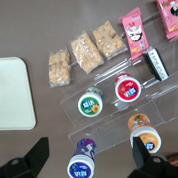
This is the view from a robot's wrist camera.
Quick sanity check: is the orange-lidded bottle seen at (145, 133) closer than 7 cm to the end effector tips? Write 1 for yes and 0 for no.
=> 0
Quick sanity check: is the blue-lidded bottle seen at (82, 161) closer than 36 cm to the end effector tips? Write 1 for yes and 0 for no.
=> 1
